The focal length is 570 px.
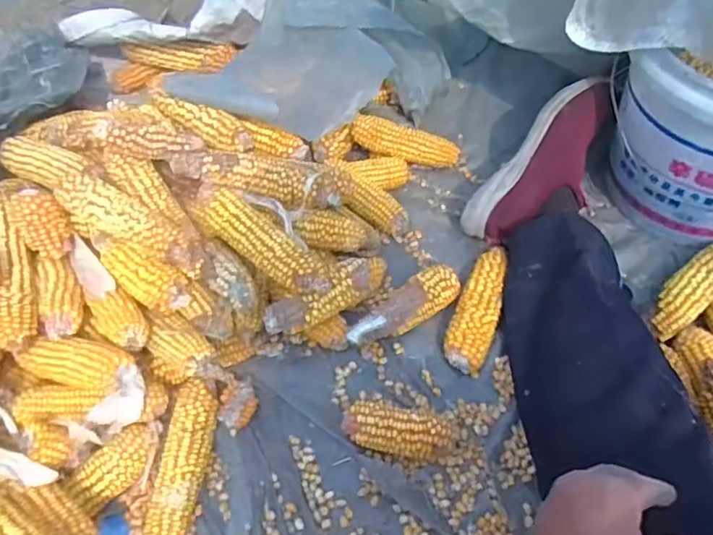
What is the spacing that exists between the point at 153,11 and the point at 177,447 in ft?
2.542

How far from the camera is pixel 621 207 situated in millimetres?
758

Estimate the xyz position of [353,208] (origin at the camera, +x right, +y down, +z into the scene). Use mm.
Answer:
(-4, -77, 747)

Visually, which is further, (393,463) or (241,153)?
(241,153)

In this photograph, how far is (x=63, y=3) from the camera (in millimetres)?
990

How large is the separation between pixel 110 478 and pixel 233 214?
0.299 meters

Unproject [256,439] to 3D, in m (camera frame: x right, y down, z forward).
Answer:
(-0.112, 0.192, 0.636)

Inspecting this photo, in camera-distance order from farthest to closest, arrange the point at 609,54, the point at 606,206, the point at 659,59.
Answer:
the point at 606,206 > the point at 609,54 > the point at 659,59

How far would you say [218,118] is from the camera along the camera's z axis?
685 millimetres

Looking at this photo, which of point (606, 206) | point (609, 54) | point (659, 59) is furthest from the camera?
point (606, 206)

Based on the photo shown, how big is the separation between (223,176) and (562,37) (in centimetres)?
41.7

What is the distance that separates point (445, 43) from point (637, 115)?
0.377m

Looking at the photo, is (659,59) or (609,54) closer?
(659,59)

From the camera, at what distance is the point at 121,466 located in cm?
58.1

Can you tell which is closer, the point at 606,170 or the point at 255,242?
the point at 255,242

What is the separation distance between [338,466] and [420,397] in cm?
11.9

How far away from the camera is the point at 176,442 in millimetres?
594

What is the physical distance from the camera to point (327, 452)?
62.0 centimetres

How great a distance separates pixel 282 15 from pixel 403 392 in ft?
1.801

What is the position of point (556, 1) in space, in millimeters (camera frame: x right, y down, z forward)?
(210, -279, 597)

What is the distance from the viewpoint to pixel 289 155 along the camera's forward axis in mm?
741

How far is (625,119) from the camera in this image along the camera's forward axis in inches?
26.32

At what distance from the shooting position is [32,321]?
0.588 m
